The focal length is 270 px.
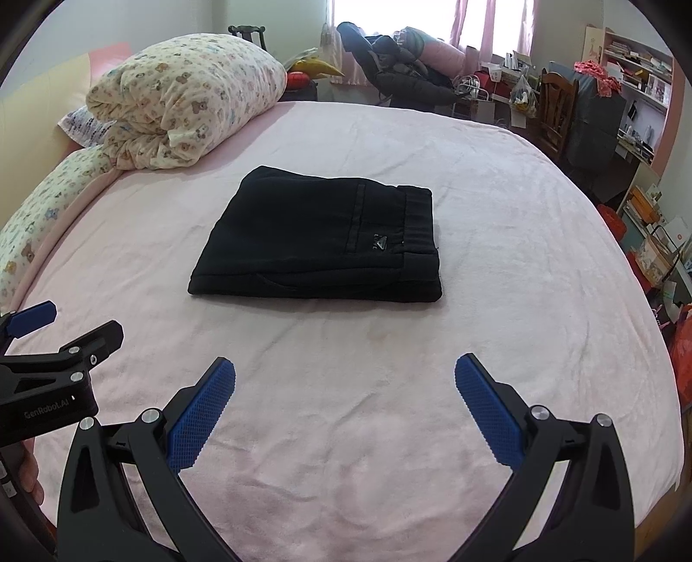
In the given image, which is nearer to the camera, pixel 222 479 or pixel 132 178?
pixel 222 479

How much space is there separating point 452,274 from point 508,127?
6.253 ft

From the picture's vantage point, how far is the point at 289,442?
0.207 metres

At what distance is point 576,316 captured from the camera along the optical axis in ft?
0.990

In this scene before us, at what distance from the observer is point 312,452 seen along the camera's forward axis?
202 mm

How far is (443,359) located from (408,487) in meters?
0.141

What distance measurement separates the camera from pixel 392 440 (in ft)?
0.692

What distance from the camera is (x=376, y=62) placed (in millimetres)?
1063

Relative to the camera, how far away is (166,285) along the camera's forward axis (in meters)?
0.315

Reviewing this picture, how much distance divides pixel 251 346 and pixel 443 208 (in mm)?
390

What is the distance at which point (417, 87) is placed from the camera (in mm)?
1123

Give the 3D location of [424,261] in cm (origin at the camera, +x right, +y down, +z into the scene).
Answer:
(8.6, -2.4, 29.0)

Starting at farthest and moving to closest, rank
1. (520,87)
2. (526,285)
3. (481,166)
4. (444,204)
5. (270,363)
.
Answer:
(520,87) > (481,166) > (444,204) > (526,285) > (270,363)

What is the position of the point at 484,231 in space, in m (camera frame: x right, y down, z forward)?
(0.237, -0.088, 0.415)

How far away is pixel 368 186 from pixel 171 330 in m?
0.338

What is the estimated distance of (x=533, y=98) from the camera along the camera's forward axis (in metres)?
1.182

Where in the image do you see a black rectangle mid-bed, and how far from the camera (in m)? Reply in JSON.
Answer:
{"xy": [324, 237], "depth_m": 0.340}

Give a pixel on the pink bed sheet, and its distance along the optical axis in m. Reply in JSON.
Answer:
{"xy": [389, 389], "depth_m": 0.246}

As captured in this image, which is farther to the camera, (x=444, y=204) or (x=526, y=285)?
(x=444, y=204)
